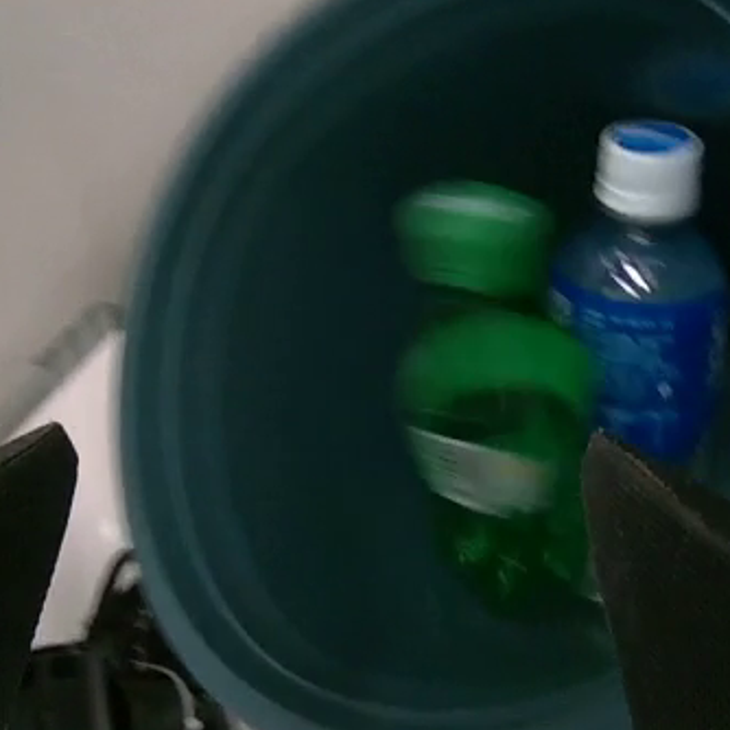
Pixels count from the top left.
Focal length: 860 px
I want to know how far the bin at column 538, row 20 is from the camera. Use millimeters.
Approximately 254 mm.
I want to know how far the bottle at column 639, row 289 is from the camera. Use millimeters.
Approximately 281 mm.
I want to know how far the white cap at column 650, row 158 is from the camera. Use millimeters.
Approximately 267 mm.
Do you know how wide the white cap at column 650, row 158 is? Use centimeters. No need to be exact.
3 cm
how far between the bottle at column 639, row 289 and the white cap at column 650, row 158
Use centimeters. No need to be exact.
Somewhere around 4 cm.
